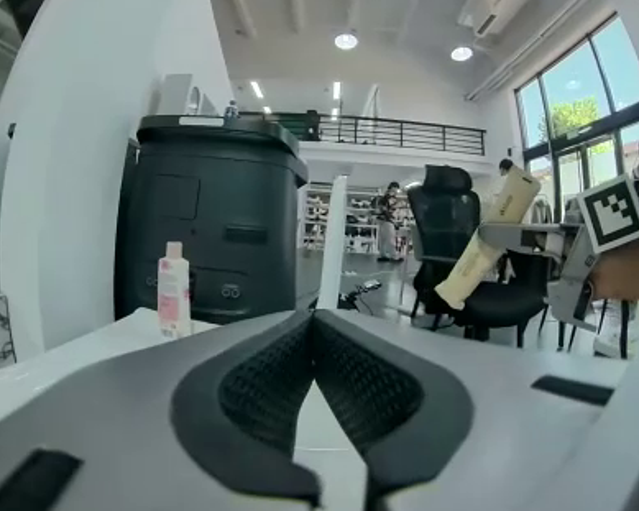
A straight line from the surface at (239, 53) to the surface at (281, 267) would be 6.8 meters long.
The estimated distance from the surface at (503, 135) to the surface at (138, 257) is 7.2 meters.
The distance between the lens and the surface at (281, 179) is 0.7 meters.
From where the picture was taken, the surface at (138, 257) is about 0.6 meters away.
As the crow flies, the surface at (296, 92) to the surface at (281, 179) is 6.2 meters.
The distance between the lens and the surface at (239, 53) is 4.7 meters.
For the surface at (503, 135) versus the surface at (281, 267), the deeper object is the surface at (503, 135).
